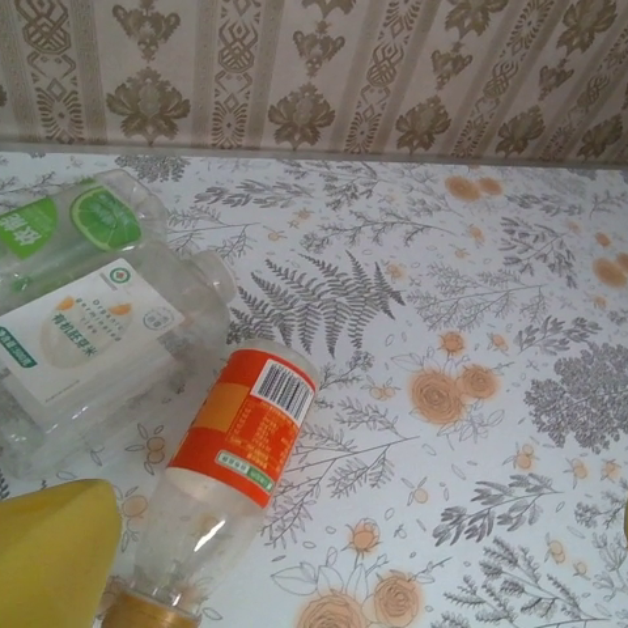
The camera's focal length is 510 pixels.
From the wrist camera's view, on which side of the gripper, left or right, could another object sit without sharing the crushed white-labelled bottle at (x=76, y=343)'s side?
right

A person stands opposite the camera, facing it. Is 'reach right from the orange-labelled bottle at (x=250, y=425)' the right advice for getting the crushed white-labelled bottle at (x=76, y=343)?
yes

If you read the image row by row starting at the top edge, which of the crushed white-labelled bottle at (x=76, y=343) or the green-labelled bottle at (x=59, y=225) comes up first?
the green-labelled bottle

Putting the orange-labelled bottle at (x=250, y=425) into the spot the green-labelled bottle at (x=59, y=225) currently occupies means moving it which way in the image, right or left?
left

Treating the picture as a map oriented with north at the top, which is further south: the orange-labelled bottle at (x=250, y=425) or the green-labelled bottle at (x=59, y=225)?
the orange-labelled bottle

